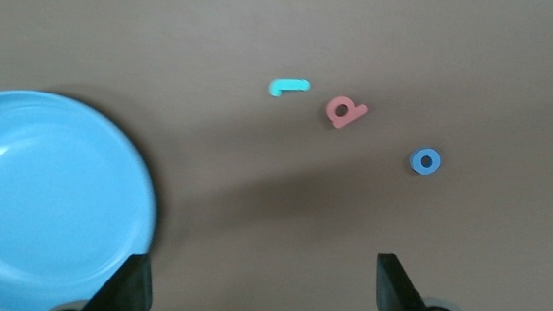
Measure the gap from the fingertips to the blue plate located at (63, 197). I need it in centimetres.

25.1 centimeters.

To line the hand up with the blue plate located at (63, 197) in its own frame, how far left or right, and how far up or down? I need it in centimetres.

Left by 18.7 centimeters / down by 2.2 centimeters.

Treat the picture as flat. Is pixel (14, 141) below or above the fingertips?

Above.

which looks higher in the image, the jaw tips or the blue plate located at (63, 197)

The blue plate located at (63, 197).

